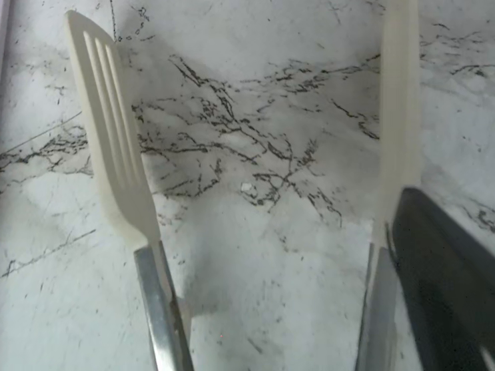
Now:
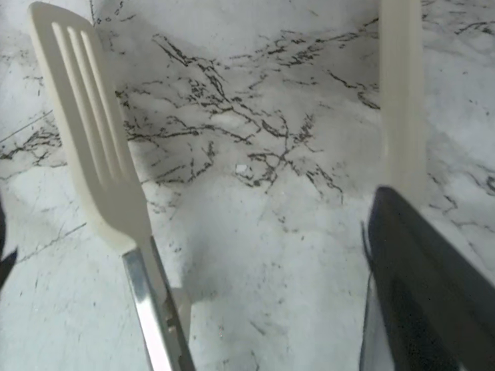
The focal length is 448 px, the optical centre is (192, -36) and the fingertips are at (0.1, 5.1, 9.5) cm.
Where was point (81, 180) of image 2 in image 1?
[103, 176]
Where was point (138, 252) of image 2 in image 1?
[150, 250]
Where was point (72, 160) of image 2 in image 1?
[95, 159]
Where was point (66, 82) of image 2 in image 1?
[93, 86]
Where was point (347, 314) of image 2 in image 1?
[342, 336]
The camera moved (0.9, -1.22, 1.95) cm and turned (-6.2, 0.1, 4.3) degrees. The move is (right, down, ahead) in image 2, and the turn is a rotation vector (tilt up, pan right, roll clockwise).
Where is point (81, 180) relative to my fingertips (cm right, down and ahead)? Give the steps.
Match in image 1: (103, 176)
Lens distortion: small
With the camera's turn undone = (103, 176) rotated by (6.2, -0.1, -4.3) degrees = (120, 125)
Shift in y = 125 - 180 = -55 px
Pixels from centre = 125 - (-36) = 161 px
Depth = (focal length × move down - pixels from centre × move ahead) / shift = (448 × (-1.22) - 161 × 1.95) / (-55) = (-546.56 - 313.95) / (-55) = -860.51 / (-55) = 15.6 cm
Right of the camera ≈ -3.9 cm
Down from the camera ≈ 7.1 cm
Offset = (right, down, depth) - fingertips = (-3.9, 7.1, 15.6) - (0.1, 5.1, 9.5) = (-4.0, 2.0, 6.1) cm
Between the fingers? no
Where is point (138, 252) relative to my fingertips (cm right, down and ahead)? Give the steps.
Match in image 1: (150, 250)
Lens distortion: small
With the camera's turn undone = (150, 250) rotated by (6.2, -0.1, -4.3) degrees = (170, 188)
Shift in y = 188 - 252 = -64 px
Pixels from centre = 188 - (-36) = 224 px
Depth = (focal length × move down - pixels from centre × move ahead) / shift = (448 × (-1.22) - 224 × 1.95) / (-64) = (-546.56 - 436.8) / (-64) = -983.36 / (-64) = 15.4 cm
Right of the camera ≈ -1.8 cm
Down from the camera ≈ 9.2 cm
Offset = (right, down, depth) - fingertips = (-1.8, 9.2, 15.4) - (0.1, 5.1, 9.5) = (-1.9, 4.1, 5.9) cm
Between the fingers? no
